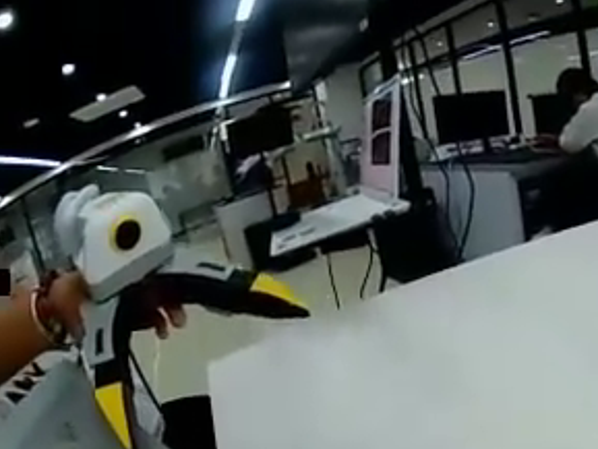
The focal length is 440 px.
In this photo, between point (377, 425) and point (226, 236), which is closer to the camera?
point (377, 425)

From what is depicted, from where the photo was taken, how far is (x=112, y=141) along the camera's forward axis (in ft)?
18.593

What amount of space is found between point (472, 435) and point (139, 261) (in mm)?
306

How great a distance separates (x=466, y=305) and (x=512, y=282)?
0.098 metres

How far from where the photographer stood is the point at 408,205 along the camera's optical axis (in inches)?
31.08

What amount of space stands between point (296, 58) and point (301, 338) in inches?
27.51

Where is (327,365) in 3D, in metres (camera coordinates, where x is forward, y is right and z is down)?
(0.525, 0.033, 0.173)

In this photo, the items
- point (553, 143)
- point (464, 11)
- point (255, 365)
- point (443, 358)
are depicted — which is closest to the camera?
point (443, 358)

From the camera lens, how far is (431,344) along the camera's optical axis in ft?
1.612

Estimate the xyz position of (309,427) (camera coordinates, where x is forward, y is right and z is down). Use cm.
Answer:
(40.8, 0.3, 20.0)

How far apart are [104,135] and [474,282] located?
5978 mm

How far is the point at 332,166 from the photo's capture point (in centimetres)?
472.7

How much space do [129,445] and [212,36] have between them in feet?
15.360

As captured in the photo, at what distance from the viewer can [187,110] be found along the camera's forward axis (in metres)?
5.712

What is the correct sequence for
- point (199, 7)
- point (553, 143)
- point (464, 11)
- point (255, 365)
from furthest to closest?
point (464, 11), point (199, 7), point (553, 143), point (255, 365)

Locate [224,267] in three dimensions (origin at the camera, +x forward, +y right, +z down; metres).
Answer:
(0.340, -0.058, 0.031)

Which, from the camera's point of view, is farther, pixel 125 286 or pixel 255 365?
pixel 255 365

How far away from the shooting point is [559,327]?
432 millimetres

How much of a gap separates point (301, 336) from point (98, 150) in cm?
605.4

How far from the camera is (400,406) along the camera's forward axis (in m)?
0.391

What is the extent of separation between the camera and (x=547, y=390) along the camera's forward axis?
0.335 m

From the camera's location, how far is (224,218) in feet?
12.963

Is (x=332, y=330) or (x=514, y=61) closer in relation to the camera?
(x=332, y=330)
